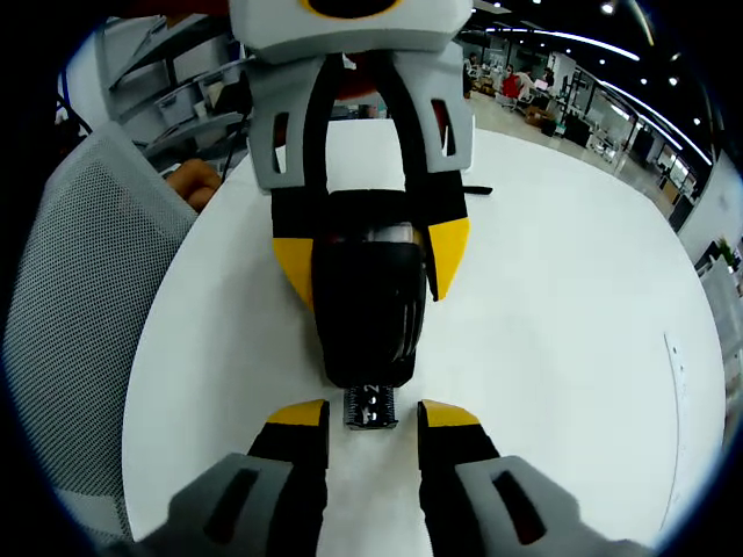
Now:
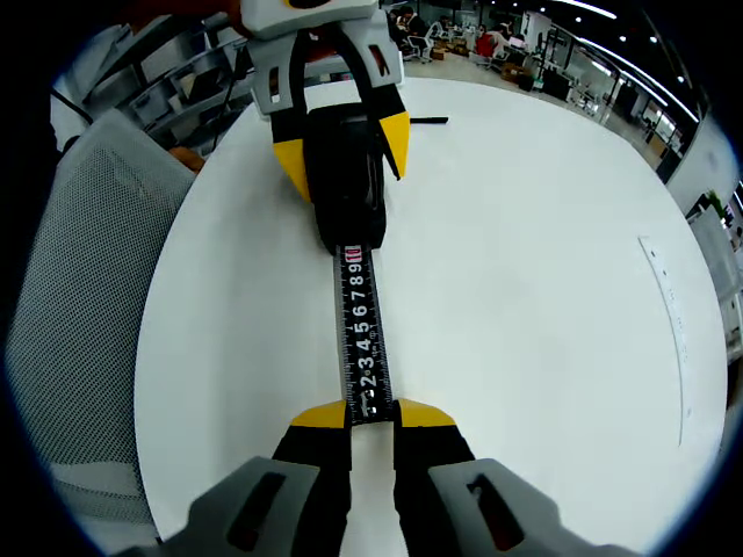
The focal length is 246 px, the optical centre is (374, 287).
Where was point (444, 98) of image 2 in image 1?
[483, 154]
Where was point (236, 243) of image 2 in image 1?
[233, 329]
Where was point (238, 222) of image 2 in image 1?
[237, 299]
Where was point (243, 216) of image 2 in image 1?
[243, 292]
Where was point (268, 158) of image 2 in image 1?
hidden
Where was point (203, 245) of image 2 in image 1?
[197, 318]
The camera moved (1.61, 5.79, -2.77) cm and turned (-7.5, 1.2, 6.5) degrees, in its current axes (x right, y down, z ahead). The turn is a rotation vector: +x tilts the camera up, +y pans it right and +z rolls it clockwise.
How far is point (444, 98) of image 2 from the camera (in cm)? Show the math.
In image 1: (483, 154)
Lens distortion: too large to triangulate
Depth by eye ~ 30.3 cm
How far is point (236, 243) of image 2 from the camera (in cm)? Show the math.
In image 1: (233, 329)
Lens distortion: too large to triangulate
Depth by eye ~ 17.9 cm
